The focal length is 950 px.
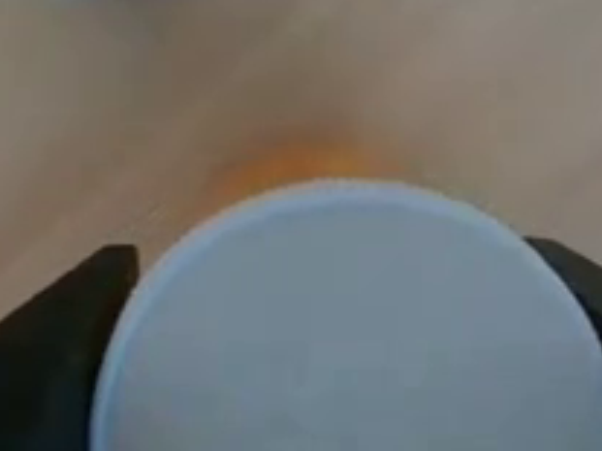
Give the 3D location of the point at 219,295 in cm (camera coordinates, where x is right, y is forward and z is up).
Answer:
(-0.8, 8.7, -0.6)

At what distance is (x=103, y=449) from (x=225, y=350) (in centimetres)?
1.4

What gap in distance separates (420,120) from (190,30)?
0.126 feet

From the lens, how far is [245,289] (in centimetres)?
8.7

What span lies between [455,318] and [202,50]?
0.073 m

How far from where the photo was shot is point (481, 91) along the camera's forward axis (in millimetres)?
147

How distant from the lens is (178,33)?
14.4 cm

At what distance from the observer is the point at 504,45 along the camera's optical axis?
5.74 inches

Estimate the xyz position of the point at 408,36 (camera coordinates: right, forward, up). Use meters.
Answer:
(0.016, 0.145, 0.029)

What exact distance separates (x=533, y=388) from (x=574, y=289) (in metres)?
0.010

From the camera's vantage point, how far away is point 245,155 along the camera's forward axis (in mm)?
148

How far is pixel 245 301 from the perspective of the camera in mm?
87

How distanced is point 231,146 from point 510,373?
0.071 meters

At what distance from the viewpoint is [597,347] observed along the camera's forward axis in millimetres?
84

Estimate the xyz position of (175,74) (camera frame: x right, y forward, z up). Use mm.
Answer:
(-20, 146, 24)

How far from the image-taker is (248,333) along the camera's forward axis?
8.7 cm

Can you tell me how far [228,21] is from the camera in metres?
0.144
